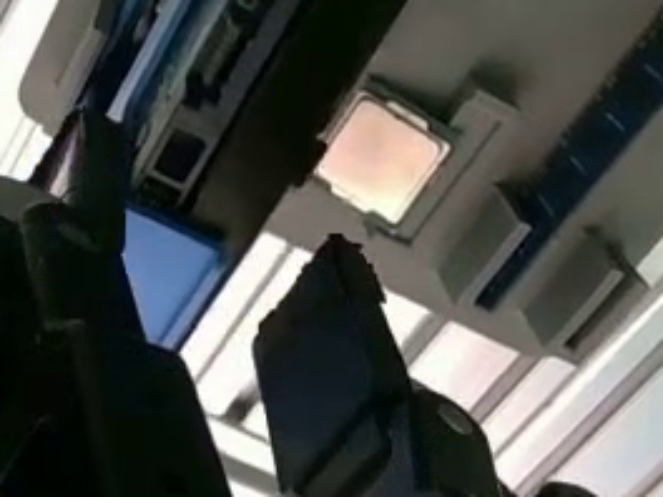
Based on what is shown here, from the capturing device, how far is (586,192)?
1.009 feet

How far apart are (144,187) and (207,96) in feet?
0.058

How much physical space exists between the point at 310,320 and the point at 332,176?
0.567 feet

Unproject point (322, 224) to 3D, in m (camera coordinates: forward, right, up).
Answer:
(0.327, -0.004, 0.008)

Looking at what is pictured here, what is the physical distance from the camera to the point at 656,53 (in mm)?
305

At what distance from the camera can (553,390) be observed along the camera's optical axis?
38.8 centimetres

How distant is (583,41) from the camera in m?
0.311

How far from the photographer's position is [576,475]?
16.13 inches

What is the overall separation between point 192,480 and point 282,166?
83 millimetres

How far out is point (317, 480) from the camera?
0.411 feet

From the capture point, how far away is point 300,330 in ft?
0.475

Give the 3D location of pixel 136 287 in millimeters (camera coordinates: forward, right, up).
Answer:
(159, -31, -6)

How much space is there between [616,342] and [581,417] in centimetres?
3.5

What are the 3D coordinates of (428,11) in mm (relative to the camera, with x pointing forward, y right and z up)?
(299, 26, 68)

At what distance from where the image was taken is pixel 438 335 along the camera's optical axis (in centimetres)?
37.0

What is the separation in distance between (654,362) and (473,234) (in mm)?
103

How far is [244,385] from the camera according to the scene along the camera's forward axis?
1.216ft

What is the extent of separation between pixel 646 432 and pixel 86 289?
34.1 centimetres
